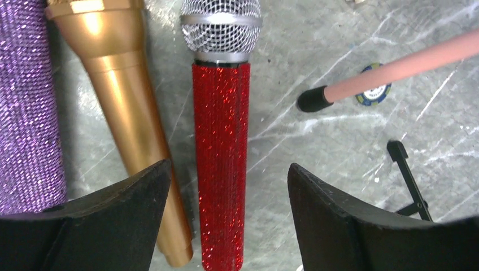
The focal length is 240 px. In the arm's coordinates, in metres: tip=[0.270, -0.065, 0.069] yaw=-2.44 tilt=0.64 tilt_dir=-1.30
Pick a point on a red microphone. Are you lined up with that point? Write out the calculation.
Red microphone: at (220, 170)
Where the gripper would land if lowered straight down: (221, 153)
Offset right in the image ~ 0.000 m
Offset up in the image ~ -0.014 m
Image right, in the arm's axes = (cos(yaw), sin(yaw)) = (cos(-2.44), sin(-2.44)) = (-0.764, -0.645)
Image up, in the arm's axes = (-sin(yaw), cos(yaw)) = (0.645, -0.764)
Move = offset right * image right + offset up * image up = 0.000 * (-0.764, -0.645) + (-0.014) * (0.645, -0.764) = (-0.009, 0.011) m
Goal = tip + move = (0.270, -0.065) + (-0.009, 0.011) = (0.261, -0.054) m
Distance to move = sqrt((-0.009)**2 + 0.011**2) = 0.014 m
Lined up (within 0.02 m)? 0.014 < 0.02, so yes
